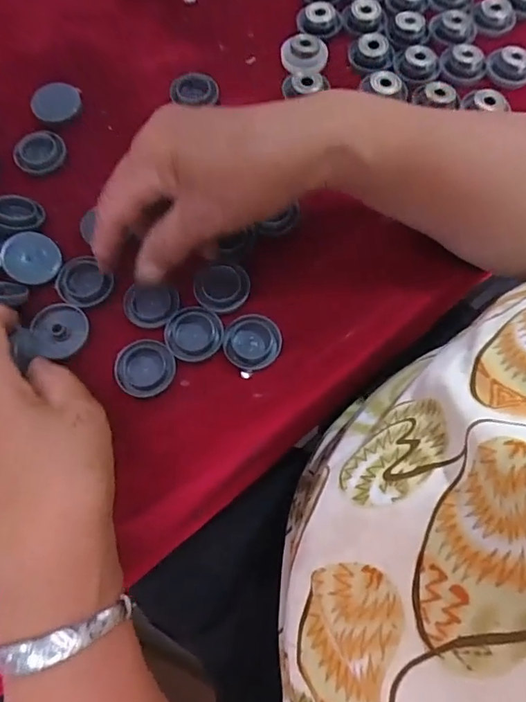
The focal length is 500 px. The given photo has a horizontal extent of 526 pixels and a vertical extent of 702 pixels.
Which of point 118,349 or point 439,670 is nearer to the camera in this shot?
point 439,670

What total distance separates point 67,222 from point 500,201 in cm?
25.8

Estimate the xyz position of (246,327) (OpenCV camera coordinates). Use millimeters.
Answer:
(-10, -14, 296)

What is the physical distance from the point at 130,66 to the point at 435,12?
23.6cm

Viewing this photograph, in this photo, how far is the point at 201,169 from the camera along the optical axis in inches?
9.52

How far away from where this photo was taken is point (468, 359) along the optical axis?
9.27 inches

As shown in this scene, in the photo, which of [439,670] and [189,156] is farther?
[189,156]

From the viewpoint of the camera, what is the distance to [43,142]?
1.139 ft

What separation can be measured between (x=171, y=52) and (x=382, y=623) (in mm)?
404

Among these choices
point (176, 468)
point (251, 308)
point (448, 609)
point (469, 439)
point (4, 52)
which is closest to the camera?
point (448, 609)

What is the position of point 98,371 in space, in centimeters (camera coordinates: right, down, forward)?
(-9.4, 1.2, 28.9)

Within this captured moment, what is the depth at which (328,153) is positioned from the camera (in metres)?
0.24

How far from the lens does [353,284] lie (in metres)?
0.30

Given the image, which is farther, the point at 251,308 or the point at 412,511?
the point at 251,308

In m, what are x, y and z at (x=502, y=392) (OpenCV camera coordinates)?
(0.098, 0.017, 0.206)

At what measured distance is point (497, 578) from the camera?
15.3cm

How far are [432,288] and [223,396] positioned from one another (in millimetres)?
141

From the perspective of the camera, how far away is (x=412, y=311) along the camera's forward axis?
304 mm

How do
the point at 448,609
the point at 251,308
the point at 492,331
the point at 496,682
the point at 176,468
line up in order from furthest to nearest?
1. the point at 251,308
2. the point at 176,468
3. the point at 492,331
4. the point at 448,609
5. the point at 496,682

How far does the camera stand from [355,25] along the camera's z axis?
381 mm

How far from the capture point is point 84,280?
30.6cm

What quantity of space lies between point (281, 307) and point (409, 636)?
18.7cm

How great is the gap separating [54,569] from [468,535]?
14.9cm
